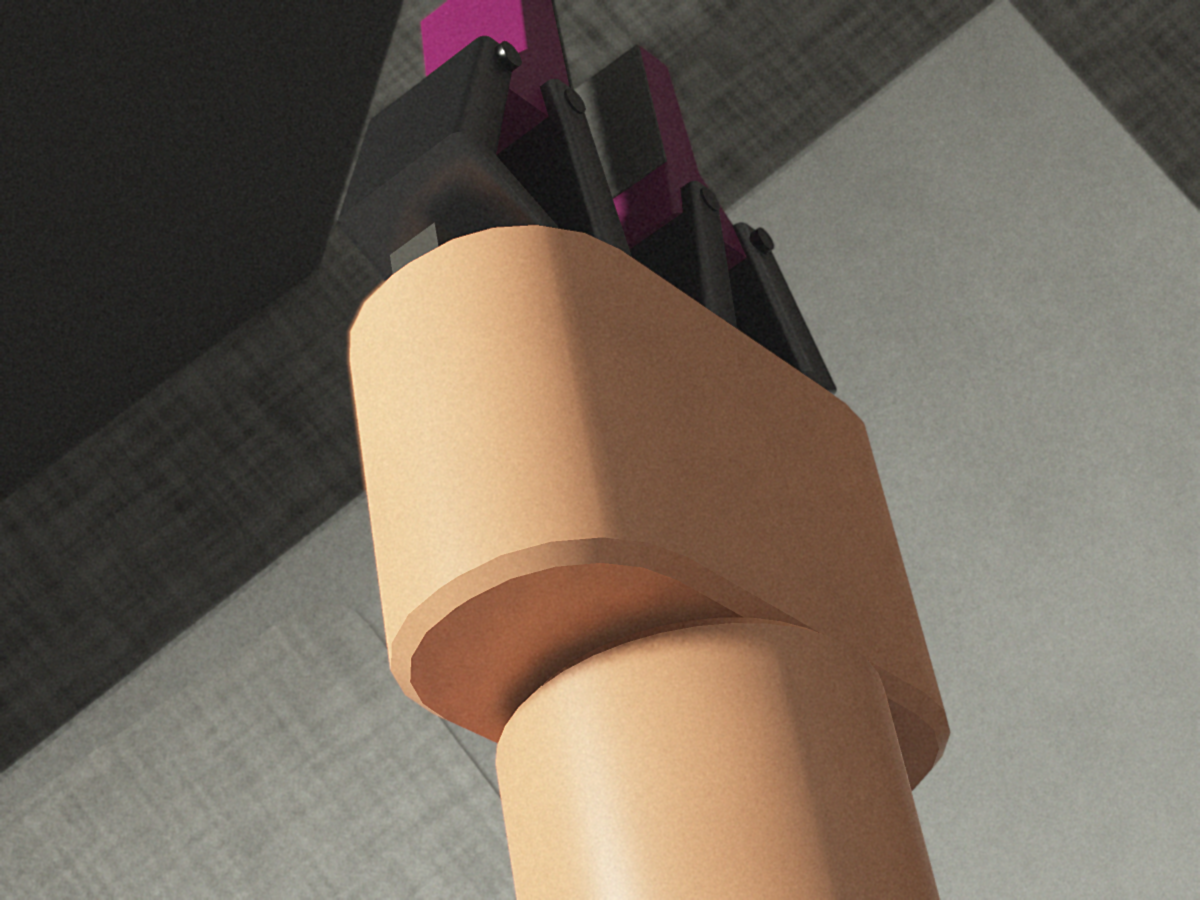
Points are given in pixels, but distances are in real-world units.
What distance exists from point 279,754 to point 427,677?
1.271ft

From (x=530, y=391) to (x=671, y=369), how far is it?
0.03 meters

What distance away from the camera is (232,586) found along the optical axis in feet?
4.83

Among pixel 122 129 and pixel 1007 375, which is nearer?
pixel 1007 375

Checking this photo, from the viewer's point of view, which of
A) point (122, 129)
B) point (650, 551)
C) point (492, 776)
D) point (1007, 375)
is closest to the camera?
point (650, 551)

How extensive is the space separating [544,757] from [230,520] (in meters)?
1.16

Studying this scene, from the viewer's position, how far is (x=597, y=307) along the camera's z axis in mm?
355

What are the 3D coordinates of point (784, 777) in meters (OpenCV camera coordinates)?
(0.023, 0.041, 0.326)

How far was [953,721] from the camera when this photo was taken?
770 millimetres

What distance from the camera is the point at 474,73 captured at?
0.39m

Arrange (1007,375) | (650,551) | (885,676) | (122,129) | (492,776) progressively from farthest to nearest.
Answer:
1. (122,129)
2. (1007,375)
3. (492,776)
4. (885,676)
5. (650,551)

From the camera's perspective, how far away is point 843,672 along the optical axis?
34.4cm

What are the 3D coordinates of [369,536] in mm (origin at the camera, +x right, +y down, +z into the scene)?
(-66, 25, 749)

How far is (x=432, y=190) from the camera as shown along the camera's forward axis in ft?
1.23

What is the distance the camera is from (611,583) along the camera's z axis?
33.4 centimetres

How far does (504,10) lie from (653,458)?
0.11 m

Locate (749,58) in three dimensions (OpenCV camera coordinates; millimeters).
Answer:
(94, -247, 1651)

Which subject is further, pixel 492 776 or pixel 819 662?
pixel 492 776

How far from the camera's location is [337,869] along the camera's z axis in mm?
716

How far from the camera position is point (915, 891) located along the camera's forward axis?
1.074ft

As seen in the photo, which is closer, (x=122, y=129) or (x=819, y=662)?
(x=819, y=662)

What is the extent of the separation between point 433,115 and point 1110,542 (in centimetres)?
46.1

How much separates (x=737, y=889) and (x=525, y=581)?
47 millimetres
